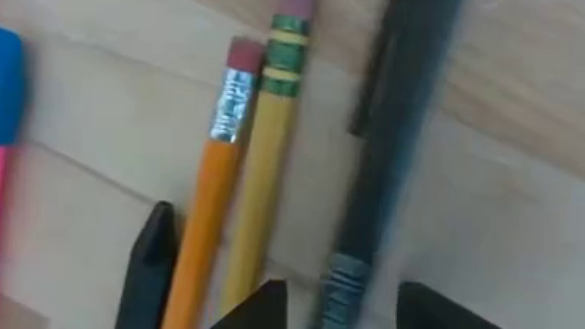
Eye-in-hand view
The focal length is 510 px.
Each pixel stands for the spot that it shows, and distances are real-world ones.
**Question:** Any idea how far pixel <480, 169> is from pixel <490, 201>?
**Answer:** The vector from pixel <480, 169> to pixel <490, 201> has a length of 0.7 cm.

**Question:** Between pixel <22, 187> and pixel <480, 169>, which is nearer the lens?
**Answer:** Weighing pixel <480, 169> against pixel <22, 187> for camera distance, the nearer is pixel <480, 169>.

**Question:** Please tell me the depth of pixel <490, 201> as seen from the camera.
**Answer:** Pixel <490, 201> has a depth from the camera of 10.1 cm.

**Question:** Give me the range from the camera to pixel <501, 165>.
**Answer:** The range from the camera to pixel <501, 165> is 10.0 cm.

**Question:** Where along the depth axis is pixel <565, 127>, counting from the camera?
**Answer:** The z-distance from the camera to pixel <565, 127> is 9.6 cm.

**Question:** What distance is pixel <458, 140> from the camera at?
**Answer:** Pixel <458, 140> is at a depth of 10.1 cm.

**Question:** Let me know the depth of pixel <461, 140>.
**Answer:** Measured from the camera, pixel <461, 140> is 10.1 cm away.

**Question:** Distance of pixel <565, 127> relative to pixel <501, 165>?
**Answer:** Measured in 3D, the distance from pixel <501, 165> to pixel <565, 127> is 1.3 cm.

